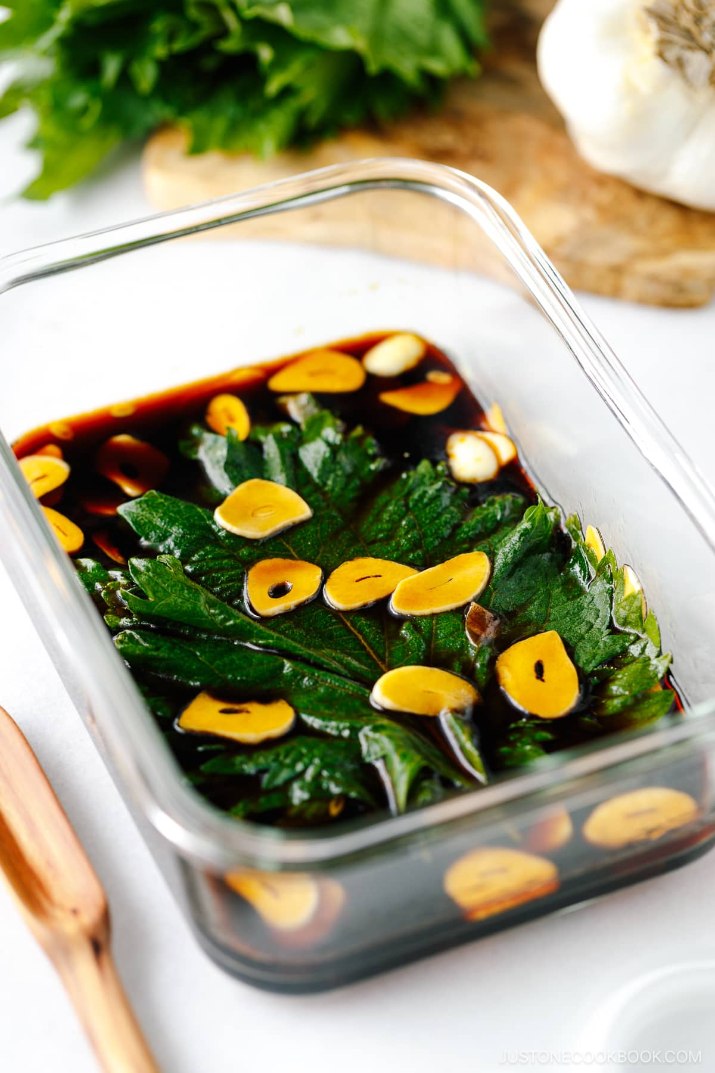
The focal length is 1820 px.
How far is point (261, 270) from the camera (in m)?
0.405
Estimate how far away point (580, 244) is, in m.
0.424
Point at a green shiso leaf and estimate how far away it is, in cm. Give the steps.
Pixel: (355, 647)
Edges: (85, 579), (668, 664)
Apparent size = sqrt((668 - 85)^2 + (664 - 579)^2) = 589 px
Real size: about 10.5 cm
Depth = focal length * real size / apparent size = 1820 * 10.5 / 589 = 32.4 cm
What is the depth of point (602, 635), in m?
0.323
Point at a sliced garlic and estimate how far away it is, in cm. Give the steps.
Pixel: (292, 904)
Edges: (225, 878), (336, 918)
Apparent size = sqrt((336 - 225)^2 + (918 - 878)^2) = 118 px
Real size: about 1.8 cm
Depth = focal length * real size / apparent size = 1820 * 1.8 / 118 = 27.8 cm
